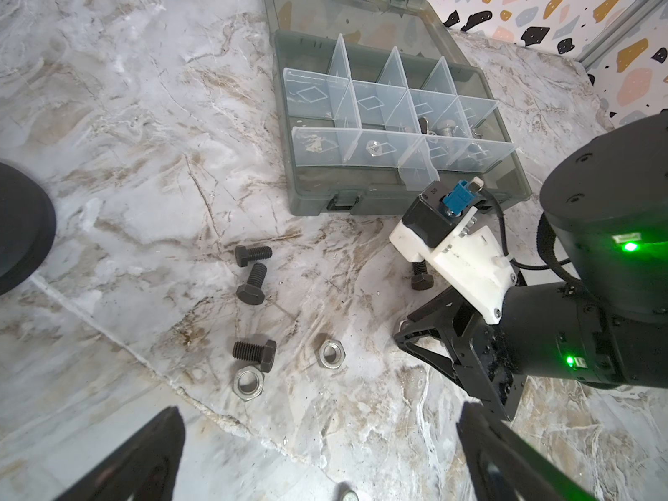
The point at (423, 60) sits 38 cm from the camera.
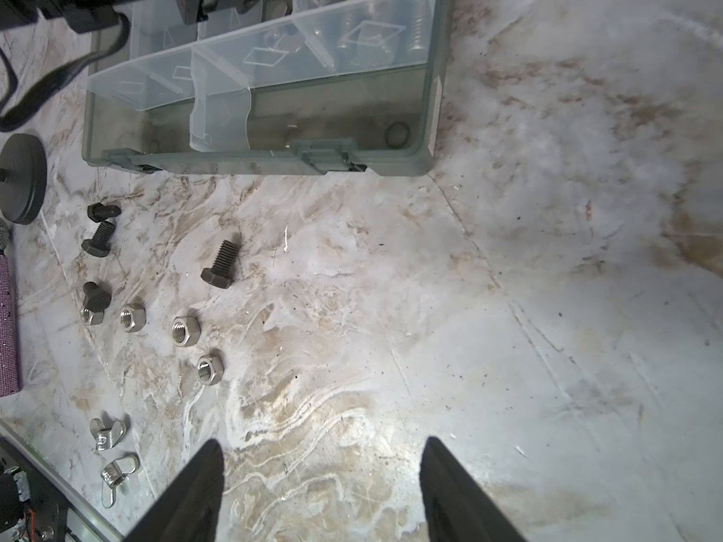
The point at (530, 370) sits 18 cm from the camera.
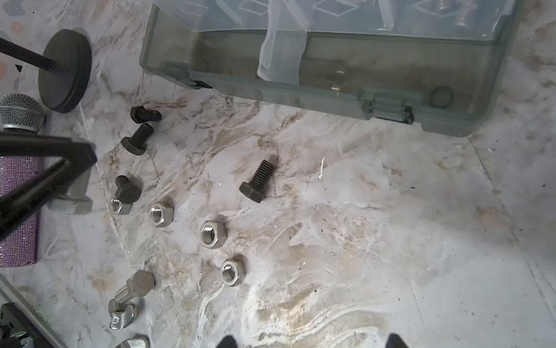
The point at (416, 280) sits 17 cm from the camera.
